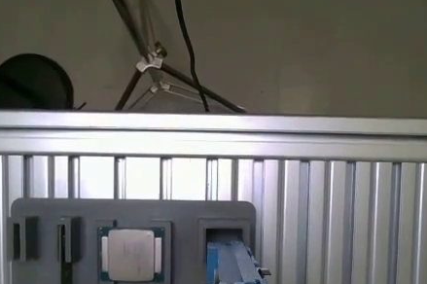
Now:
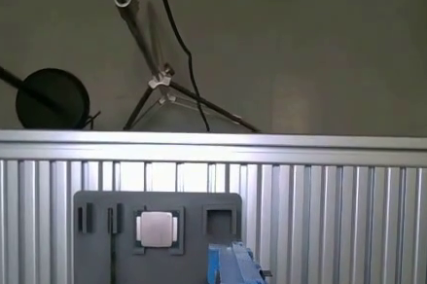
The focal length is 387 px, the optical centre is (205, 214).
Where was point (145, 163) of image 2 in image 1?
[116, 159]
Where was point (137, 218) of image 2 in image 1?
[103, 239]
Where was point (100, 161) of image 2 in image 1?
[51, 156]
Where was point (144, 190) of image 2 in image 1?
[114, 197]
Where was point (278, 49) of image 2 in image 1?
[286, 32]
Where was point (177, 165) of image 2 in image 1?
[162, 162]
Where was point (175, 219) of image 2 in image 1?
[158, 240]
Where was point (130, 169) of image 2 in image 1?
[95, 167]
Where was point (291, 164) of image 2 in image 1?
[326, 161]
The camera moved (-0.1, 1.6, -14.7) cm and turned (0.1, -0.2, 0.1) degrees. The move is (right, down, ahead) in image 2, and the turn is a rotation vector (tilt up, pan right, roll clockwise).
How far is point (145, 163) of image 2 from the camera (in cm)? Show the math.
Same point in image 1: (116, 159)
Lens distortion: small
Without the rotation = (116, 159) rotated by (-0.1, 0.2, -0.1) degrees = (117, 160)
Disparity in x = 117 - 145 = -28 px
Pixels from centre = 117 - 205 = -88 px
Depth = (focal length * move right - pixels from centre * move ahead) / disparity = (387 * (-0.1) - (-88) * (-14.7)) / (-28) = (-38.7 - 1293.6) / (-28) = -1332.3 / (-28) = 47.6 cm
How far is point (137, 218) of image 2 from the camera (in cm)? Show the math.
Same point in image 1: (103, 239)
Lens distortion: small
Without the rotation = (103, 239) rotated by (-0.1, 0.2, -0.1) degrees = (104, 240)
Disparity in x = 104 - 137 = -33 px
Pixels from centre = 104 - 205 = -101 px
Depth = (focal length * move right - pixels from centre * move ahead) / disparity = (387 * (-0.1) - (-101) * (-14.7)) / (-33) = (-38.7 - 1484.7) / (-33) = -1523.4 / (-33) = 46.2 cm
